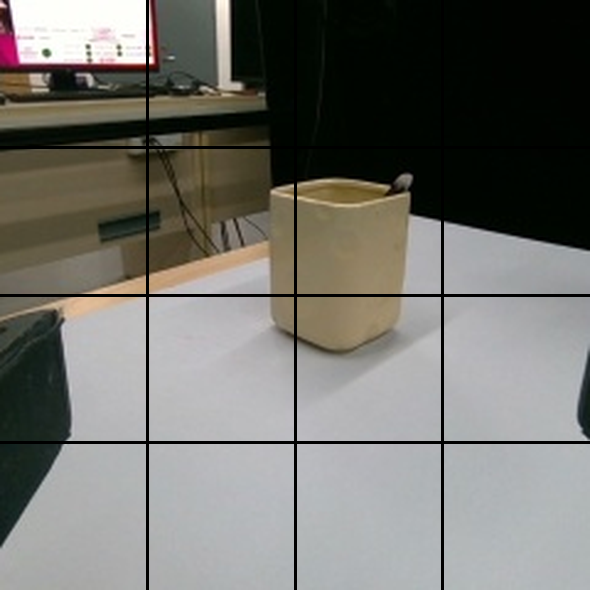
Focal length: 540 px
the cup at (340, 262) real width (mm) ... 96
